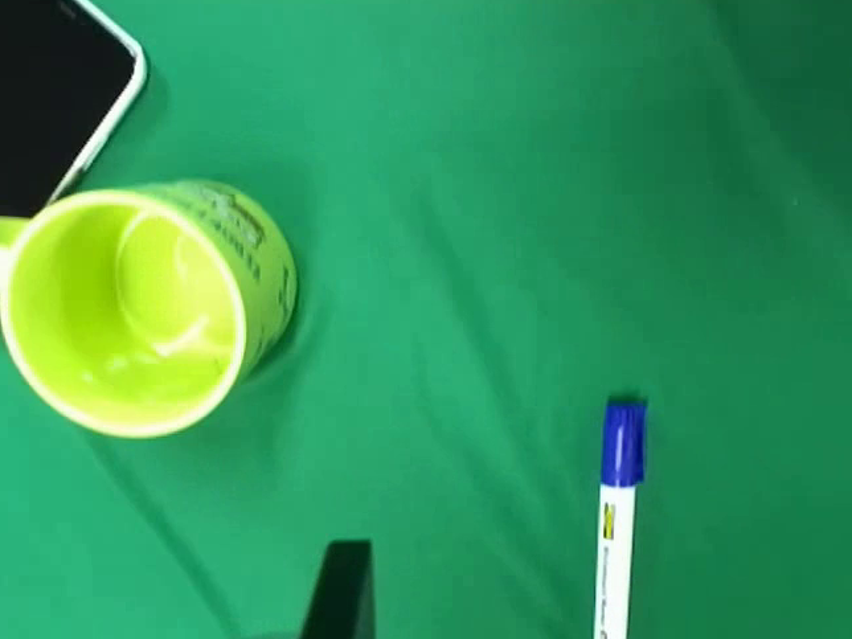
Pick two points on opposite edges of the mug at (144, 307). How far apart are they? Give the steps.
True size ~ 11.3 cm
Opposite edges: (5, 343), (294, 270)
Size in the image = sqrt((294 - 5)**2 + (343 - 270)**2) = 298 px
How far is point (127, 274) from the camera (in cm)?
41.8
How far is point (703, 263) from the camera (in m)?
0.415
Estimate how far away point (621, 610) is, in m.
0.462
